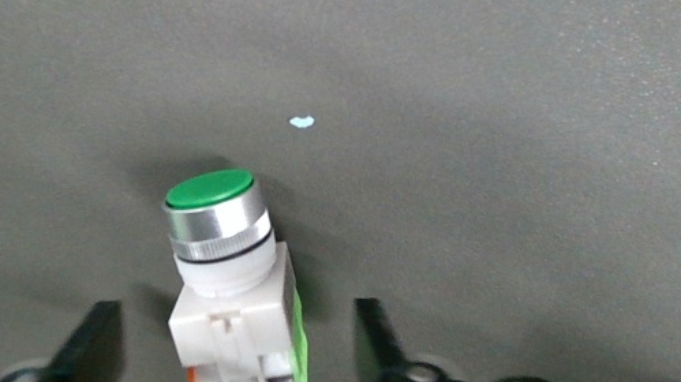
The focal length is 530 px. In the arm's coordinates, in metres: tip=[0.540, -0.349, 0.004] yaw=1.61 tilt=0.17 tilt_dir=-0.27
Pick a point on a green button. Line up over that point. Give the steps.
Green button: pixel (232, 294)
Spot straight below the gripper: (239, 344)
Error right in the picture ≈ 0.001 m
Error up in the picture ≈ 0.029 m
Picture right, in the arm's axes = (cos(yaw), sin(yaw)) = (cos(1.61), sin(1.61)) = (-0.039, 0.999)
Picture up, in the arm's axes = (-sin(yaw), cos(yaw)) = (-0.999, -0.039)
Move = error right × picture right + error up × picture up = 0.001 × (-0.039, 0.999) + 0.029 × (-0.999, -0.039) = (-0.029, 0.000) m
New position = tip + move = (0.540, -0.349) + (-0.029, 0.000) = (0.511, -0.349) m
Distance to move = √((-0.029)² + 0.000²) = 0.029 m
Lined up to begin with (within 0.02 m)? 0.029 ≥ 0.02, so no
